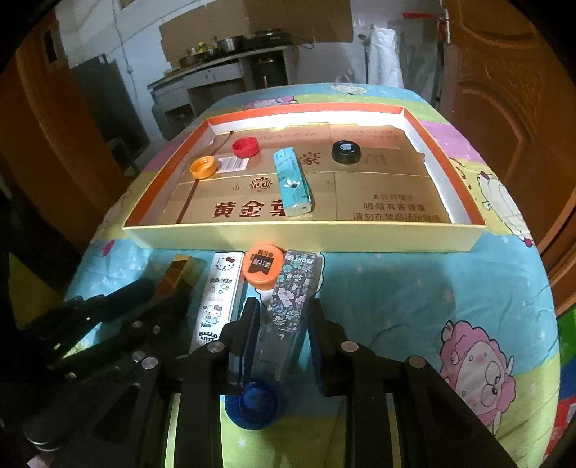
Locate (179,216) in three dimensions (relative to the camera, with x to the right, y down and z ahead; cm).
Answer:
(-10.4, -3.0, 20.4)

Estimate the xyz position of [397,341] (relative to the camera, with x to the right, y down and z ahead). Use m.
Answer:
(0.067, 0.056, 0.110)

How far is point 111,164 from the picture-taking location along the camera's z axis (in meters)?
0.25

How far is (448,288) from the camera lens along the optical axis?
12.0 cm

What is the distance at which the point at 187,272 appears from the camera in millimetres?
150

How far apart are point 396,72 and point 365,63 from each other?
713 mm

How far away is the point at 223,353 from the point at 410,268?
5.03 inches

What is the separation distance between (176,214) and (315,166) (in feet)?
0.48

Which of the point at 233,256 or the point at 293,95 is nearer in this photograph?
the point at 233,256

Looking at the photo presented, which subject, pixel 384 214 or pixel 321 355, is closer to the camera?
pixel 321 355

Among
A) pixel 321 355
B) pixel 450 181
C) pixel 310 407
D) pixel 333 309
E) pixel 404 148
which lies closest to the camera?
pixel 321 355

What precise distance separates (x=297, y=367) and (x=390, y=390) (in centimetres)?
6.3

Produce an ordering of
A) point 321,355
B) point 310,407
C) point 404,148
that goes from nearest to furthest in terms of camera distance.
point 321,355 → point 310,407 → point 404,148

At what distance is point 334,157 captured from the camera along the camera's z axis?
8.18 inches

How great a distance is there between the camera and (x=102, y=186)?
0.24 meters

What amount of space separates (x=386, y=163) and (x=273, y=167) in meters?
0.12

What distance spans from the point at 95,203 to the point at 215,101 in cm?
185.6

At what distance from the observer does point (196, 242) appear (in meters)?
0.16

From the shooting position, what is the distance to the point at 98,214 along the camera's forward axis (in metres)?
0.24

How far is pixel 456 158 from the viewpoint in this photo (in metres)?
0.21

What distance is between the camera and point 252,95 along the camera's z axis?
46.7 centimetres

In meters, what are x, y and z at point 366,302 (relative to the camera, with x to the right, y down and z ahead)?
(0.051, 0.034, 0.128)

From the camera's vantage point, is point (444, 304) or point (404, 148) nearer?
point (444, 304)
